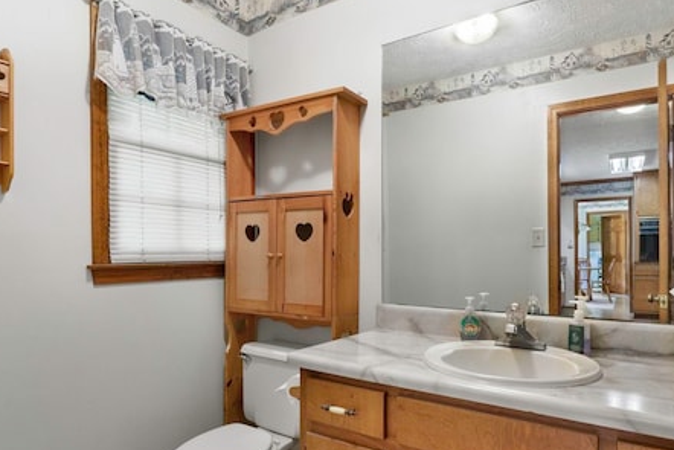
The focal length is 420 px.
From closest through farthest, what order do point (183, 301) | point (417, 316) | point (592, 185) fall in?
point (592, 185)
point (417, 316)
point (183, 301)

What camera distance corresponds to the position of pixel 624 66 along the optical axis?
1.38 m

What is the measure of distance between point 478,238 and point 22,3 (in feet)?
5.92

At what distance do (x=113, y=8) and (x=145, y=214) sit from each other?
796mm

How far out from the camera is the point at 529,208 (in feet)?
5.02

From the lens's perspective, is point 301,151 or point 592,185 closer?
point 592,185

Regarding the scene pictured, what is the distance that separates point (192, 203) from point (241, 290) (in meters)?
0.47

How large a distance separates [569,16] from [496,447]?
1429 mm

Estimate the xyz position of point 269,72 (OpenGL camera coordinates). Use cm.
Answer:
(-34, 77, -229)

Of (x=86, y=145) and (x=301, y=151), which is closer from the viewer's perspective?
(x=86, y=145)

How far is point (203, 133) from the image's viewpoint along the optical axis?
2.15 m

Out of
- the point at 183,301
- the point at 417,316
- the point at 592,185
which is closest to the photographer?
the point at 592,185

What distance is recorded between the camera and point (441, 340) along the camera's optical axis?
155cm

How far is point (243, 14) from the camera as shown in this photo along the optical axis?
7.77 ft

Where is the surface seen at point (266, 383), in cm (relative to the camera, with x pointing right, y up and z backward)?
(-32, -73, -191)

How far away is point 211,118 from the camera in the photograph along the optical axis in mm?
2173

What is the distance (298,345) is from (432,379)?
111 cm

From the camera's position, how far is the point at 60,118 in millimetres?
1664

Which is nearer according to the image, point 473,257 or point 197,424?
point 473,257

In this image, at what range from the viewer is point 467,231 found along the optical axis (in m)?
1.66

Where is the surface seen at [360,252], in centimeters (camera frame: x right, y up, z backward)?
(11, -13, -190)

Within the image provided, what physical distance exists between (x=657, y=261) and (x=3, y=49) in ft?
7.26

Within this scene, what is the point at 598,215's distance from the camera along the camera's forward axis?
1.39m
